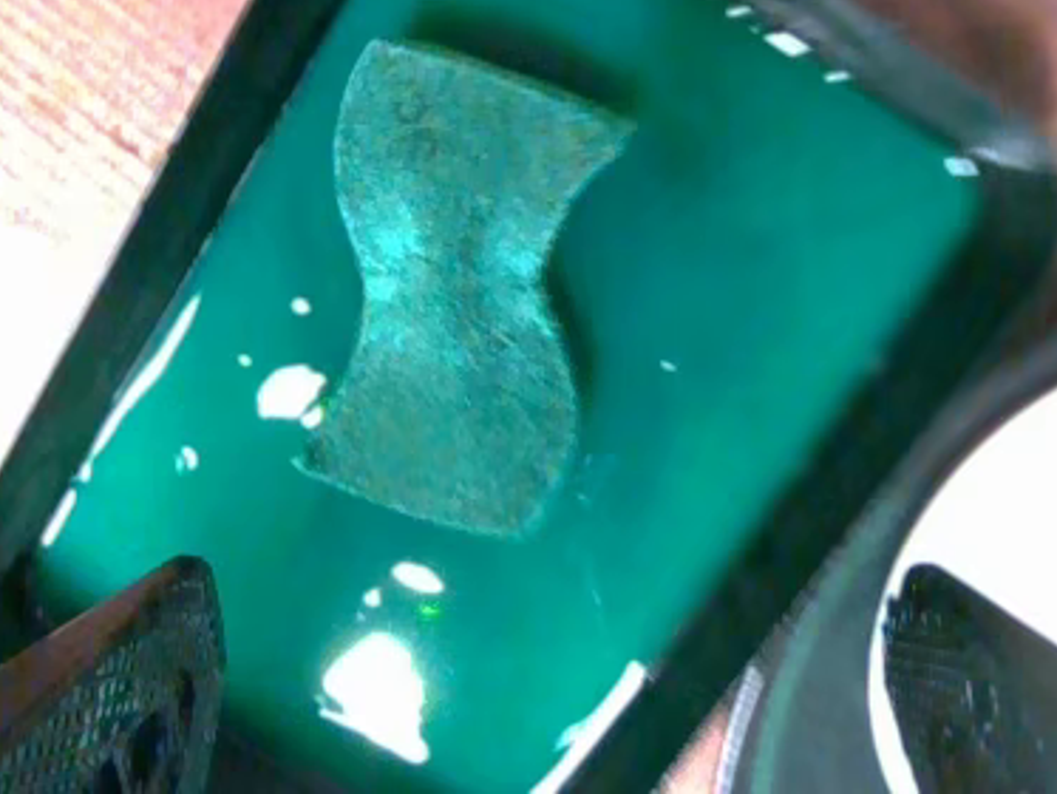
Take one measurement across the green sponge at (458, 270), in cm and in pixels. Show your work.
Physical size ≈ 11.4 cm
Edges: (416, 516), (494, 69)
Size in pixels = √((494 − 416)² + (516 − 69)²) = 454 px
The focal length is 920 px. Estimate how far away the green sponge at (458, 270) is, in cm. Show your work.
Depth = focal length × physical size / size in pixels = 920 × 11.4 / 454 = 23.1 cm
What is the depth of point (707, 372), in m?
0.255
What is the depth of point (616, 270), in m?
0.250
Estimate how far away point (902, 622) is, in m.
0.093
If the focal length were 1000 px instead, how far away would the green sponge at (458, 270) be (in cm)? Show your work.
Depth = focal length × physical size / size in pixels = 1000 × 11.4 / 454 = 25.1 cm
